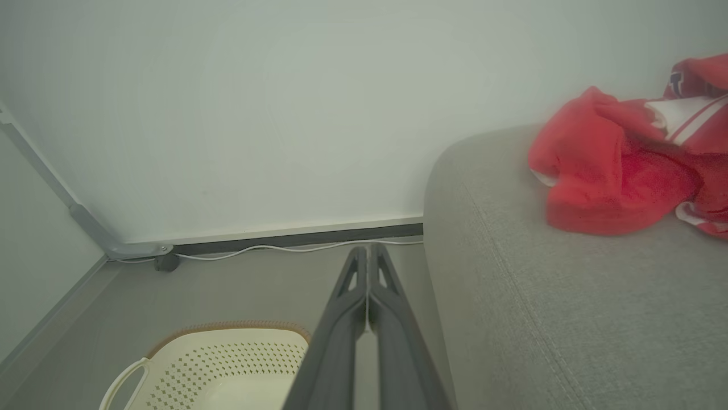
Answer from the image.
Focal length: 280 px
**Question:** Need to know if point (x=82, y=98) is further from the camera than the seat at pixel (x=569, y=319). Reply YES or NO.
**Answer:** YES

**Question:** Need to know if point (x=511, y=17) is further from the camera than point (x=430, y=160). Reply YES or NO.
**Answer:** NO

**Question:** Need to know if point (x=318, y=62) is further from the camera than point (x=102, y=169). Reply YES or NO.
**Answer:** NO

**Question:** Need to know if point (x=321, y=45) is further from the camera than point (x=298, y=270). Reply YES or NO.
**Answer:** NO

**Question:** how far point (x=430, y=160) from the seat at pixel (x=569, y=319)
In inches, please.
**Answer:** 21 inches

